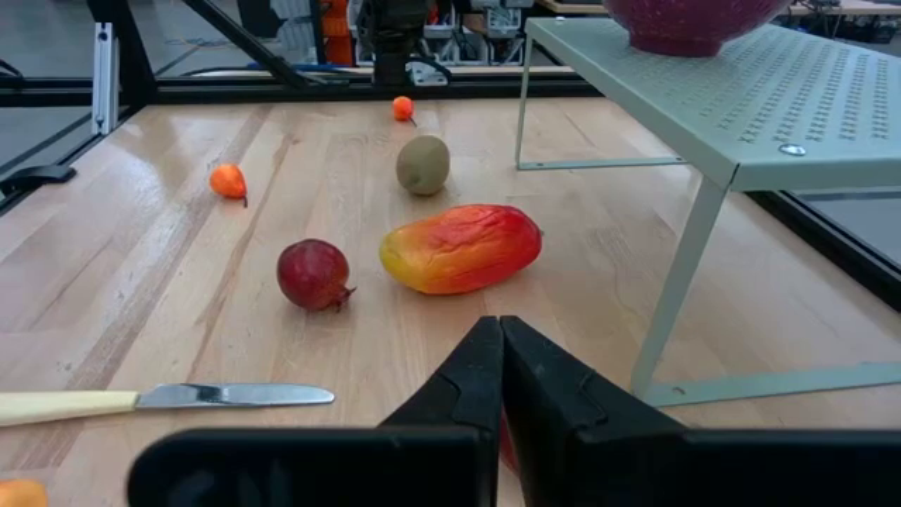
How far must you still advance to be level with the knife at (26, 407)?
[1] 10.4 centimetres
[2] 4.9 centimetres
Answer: [1]
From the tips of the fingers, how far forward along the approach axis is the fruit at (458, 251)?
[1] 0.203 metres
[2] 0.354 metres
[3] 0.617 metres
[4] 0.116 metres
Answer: [1]
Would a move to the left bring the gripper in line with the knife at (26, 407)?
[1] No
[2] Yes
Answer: [2]
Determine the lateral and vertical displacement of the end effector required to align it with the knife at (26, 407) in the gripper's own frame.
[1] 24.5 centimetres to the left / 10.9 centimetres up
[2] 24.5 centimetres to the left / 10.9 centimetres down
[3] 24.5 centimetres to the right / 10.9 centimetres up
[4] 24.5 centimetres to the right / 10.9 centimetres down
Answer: [2]
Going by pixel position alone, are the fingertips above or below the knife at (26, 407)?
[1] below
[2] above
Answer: [2]
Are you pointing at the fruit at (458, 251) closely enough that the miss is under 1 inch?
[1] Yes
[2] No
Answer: [2]
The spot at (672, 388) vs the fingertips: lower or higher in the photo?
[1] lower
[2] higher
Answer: [1]
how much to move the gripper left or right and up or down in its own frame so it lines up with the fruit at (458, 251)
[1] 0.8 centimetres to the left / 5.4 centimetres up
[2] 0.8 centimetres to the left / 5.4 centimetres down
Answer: [2]
